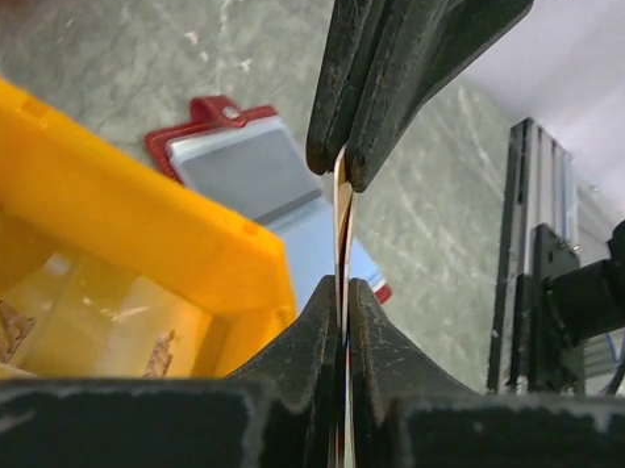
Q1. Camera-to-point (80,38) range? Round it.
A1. It's 0.31 m away.

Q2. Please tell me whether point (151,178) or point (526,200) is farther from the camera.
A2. It would be point (526,200).

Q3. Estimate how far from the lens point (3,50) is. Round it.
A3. 0.27 m from the camera.

